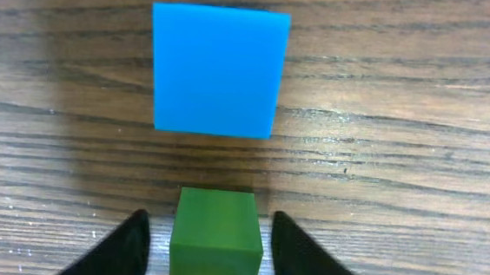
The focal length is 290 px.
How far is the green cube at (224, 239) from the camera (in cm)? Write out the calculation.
Physical span ≈ 2.6 cm
Opposite edges: (170, 238), (261, 240)
Span in the image = sqrt((261 - 170)^2 + (240 - 238)^2) = 91 px
Distance = focal length * physical span / span in the image = 290 * 2.6 / 91 = 8.3 cm
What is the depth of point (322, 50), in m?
0.082
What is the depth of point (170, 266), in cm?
6.7
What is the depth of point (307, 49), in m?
0.082
